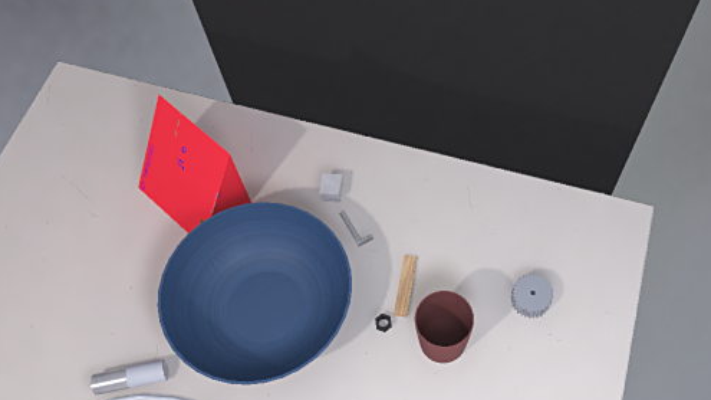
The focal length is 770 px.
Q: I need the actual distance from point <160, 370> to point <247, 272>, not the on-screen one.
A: 132 mm
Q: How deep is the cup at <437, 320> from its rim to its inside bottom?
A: 66 mm
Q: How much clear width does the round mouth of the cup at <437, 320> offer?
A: 55 mm
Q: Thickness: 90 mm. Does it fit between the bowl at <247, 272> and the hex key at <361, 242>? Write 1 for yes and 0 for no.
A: 0
